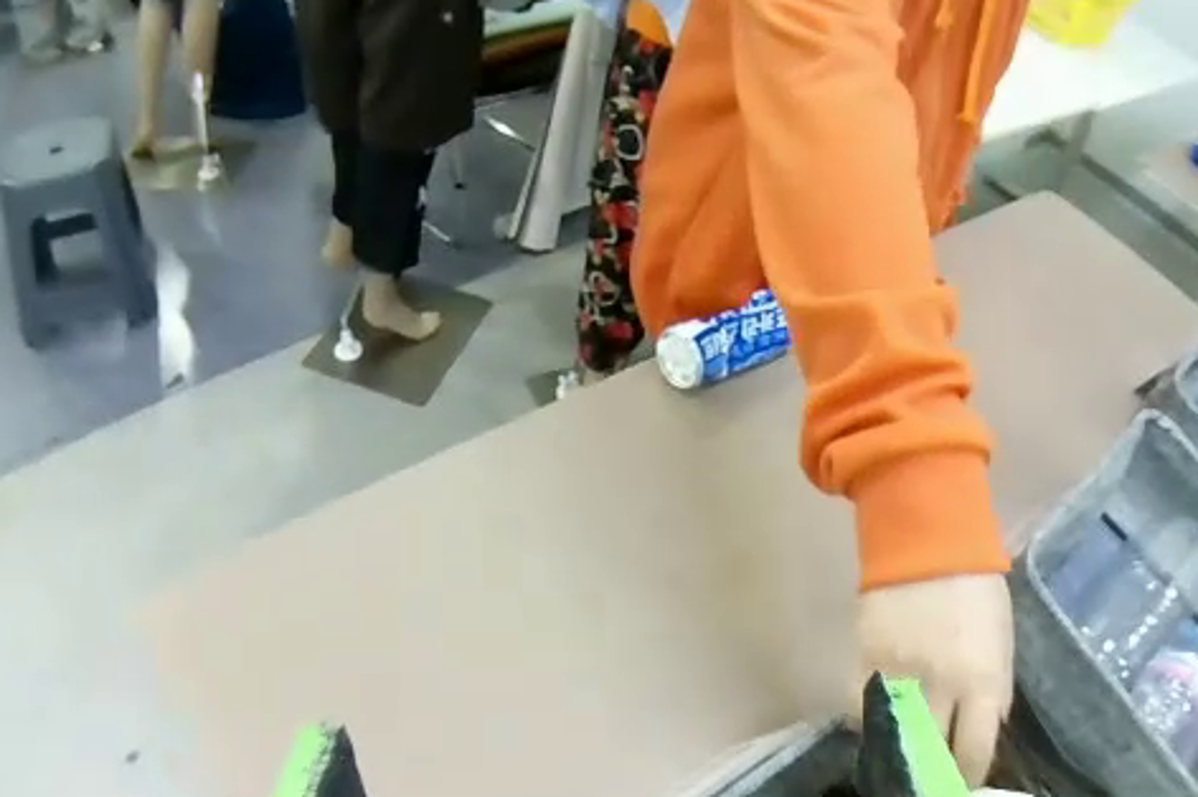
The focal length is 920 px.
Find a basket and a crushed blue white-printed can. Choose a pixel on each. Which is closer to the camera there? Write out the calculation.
Basket: at (1079, 1), depth ≈ 176.2 cm
Crushed blue white-printed can: at (701, 354), depth ≈ 69.8 cm
Depths: 69.8 < 176.2
Answer: crushed blue white-printed can
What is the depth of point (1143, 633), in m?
0.62
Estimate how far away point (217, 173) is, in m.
2.31
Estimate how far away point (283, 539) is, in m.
0.59
